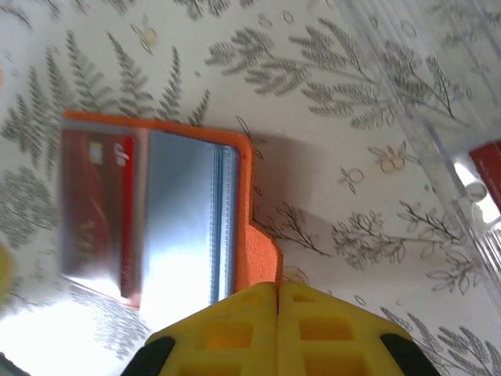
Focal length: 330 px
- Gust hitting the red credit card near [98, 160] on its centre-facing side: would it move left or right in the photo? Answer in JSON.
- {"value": "left"}
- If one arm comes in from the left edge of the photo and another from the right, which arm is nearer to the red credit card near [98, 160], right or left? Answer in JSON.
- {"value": "left"}
